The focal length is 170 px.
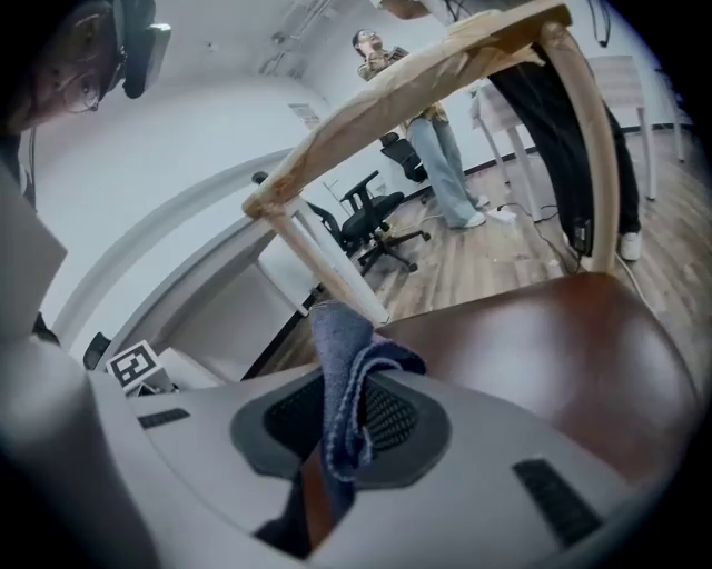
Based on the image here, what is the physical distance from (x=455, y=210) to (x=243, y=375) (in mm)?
2040

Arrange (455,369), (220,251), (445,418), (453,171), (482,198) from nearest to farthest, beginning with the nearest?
(445,418) < (455,369) < (220,251) < (453,171) < (482,198)

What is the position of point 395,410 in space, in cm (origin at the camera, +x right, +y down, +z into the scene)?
(2.1, 5.9, 6.5)

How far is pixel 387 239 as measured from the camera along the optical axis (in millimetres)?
1386

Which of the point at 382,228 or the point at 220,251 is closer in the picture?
the point at 220,251

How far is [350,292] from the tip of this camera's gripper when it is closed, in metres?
0.14

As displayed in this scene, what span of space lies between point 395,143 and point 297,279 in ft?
7.72

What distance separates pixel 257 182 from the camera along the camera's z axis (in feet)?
3.17

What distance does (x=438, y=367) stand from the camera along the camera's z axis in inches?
6.14

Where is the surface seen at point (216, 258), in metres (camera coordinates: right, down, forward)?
(-0.370, -0.070, 0.396)

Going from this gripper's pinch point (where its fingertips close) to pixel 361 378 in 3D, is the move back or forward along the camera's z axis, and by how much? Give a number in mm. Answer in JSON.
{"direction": "back", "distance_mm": 22}

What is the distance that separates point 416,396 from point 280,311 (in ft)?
5.07

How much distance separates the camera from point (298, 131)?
164.3cm

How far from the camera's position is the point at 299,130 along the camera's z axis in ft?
5.42

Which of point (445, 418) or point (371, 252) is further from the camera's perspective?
point (371, 252)

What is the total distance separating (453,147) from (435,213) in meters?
0.74

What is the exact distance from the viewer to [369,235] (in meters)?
1.26

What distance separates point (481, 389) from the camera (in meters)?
0.11

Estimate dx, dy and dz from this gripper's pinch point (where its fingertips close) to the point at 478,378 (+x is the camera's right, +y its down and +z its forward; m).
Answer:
(0.127, 0.036, 0.015)

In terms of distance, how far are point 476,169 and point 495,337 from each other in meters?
3.01

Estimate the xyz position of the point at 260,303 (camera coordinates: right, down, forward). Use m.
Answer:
(-0.755, 0.175, 1.338)

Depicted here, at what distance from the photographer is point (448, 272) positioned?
83.9 centimetres

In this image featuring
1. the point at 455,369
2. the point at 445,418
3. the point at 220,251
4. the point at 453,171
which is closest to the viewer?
the point at 445,418

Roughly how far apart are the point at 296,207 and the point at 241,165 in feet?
4.12

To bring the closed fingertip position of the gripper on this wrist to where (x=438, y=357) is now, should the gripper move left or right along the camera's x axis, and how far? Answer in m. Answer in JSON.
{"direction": "right", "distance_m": 0.106}

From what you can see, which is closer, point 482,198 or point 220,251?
point 220,251

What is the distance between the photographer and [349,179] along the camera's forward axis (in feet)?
7.37
